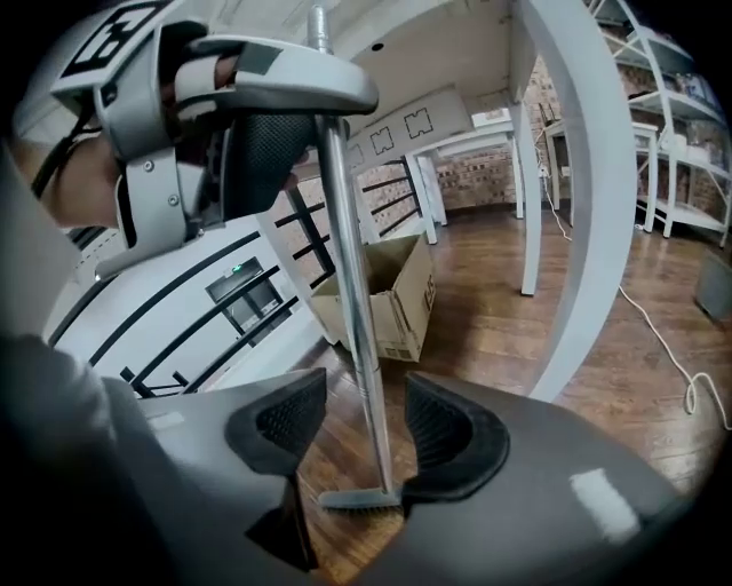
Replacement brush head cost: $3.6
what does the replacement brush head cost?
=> $3.6
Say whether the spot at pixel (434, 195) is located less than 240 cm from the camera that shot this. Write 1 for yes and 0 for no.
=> 1
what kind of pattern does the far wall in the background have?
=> Brick pattern
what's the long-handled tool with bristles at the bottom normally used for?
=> Sweeping or scrubbing floors
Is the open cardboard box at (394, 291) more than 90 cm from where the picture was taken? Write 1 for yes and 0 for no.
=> 0
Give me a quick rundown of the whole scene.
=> A fisheye view of an indoor room with a wood floor, white tables, shelving and a brick wall at the back. A gripper device held by a hand is on a metal pole with a brush head at the floor, and dark gripper jaws fill the bottom of the frame. A cardboard box sits on the floor beside a black railing, and a white cable runs across the floor on the right.
